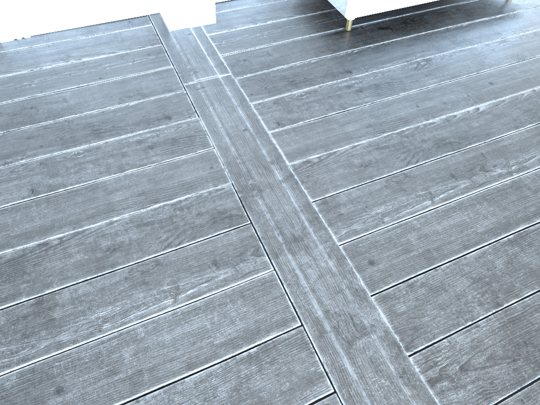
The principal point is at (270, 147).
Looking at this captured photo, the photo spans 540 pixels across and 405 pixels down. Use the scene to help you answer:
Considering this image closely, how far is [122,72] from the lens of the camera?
1.92 metres

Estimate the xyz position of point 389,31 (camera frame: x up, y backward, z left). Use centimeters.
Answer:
(55, -222, -57)

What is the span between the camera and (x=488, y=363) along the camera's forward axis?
3.80ft

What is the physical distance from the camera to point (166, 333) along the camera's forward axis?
3.87ft

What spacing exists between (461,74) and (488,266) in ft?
3.10

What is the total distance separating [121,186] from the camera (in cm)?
150

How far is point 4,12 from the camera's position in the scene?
6.40 ft

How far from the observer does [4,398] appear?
1.06m

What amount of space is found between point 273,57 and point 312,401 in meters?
1.37

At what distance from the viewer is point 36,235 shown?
1361mm

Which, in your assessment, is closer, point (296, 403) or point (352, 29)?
point (296, 403)

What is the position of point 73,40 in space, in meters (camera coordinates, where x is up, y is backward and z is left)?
(0.47, -2.06, 0.87)

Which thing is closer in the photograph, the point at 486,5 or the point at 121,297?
the point at 121,297

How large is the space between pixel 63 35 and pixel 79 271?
4.02 ft

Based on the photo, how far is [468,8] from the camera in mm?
2400

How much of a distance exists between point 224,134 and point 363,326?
0.81 meters

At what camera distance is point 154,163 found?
158 centimetres

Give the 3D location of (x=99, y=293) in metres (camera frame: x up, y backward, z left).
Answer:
(-0.39, -1.25, 0.46)

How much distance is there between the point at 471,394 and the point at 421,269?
0.33m

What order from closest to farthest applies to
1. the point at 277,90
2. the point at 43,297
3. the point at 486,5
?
the point at 43,297 < the point at 277,90 < the point at 486,5

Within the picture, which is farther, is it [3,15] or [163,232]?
[3,15]

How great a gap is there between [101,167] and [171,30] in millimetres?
846

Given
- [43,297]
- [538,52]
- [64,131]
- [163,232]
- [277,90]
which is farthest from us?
[538,52]
